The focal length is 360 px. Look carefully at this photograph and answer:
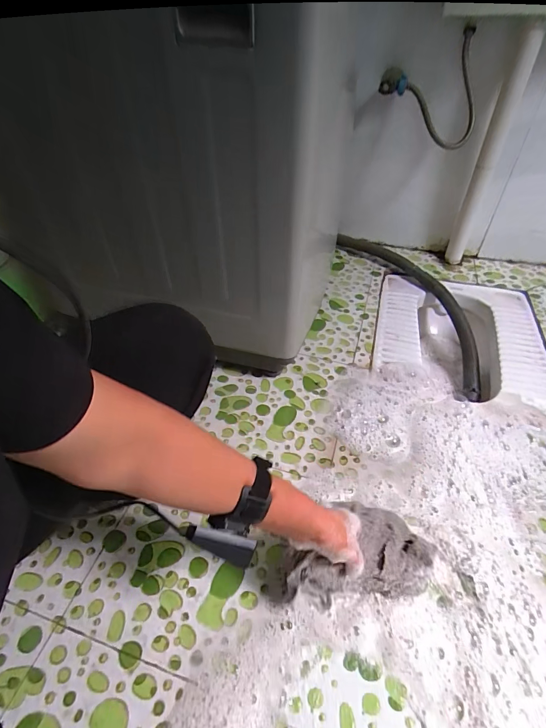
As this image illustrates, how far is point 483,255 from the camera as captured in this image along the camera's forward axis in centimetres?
116.3

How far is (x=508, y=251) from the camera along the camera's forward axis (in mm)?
1146

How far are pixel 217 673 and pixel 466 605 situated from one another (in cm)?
33.1

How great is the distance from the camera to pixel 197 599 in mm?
489

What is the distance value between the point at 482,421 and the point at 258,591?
1.686 ft

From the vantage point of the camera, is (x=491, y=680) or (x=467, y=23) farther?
(x=467, y=23)

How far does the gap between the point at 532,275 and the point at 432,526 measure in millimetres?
925

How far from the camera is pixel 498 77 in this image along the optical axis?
0.857 meters

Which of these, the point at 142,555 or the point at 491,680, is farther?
the point at 142,555

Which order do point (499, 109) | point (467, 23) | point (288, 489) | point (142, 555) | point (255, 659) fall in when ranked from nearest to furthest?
1. point (288, 489)
2. point (255, 659)
3. point (142, 555)
4. point (467, 23)
5. point (499, 109)

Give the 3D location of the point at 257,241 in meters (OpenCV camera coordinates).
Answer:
(-0.027, -0.205, 0.604)

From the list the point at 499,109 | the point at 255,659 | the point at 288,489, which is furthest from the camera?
the point at 499,109

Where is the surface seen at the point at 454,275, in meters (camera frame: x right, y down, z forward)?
(0.556, -0.269, 1.105)

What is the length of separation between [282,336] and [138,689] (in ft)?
1.742

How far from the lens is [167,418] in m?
0.325

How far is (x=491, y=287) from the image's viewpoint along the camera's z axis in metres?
1.058

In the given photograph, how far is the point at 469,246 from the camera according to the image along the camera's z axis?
1.146 metres

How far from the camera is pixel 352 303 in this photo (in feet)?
3.248

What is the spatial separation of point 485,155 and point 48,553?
1329 millimetres

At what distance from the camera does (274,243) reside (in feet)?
1.974

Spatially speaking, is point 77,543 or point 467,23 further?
point 467,23

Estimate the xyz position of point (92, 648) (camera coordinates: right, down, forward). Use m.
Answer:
(-0.226, 0.357, 0.453)

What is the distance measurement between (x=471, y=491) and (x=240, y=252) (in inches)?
22.10
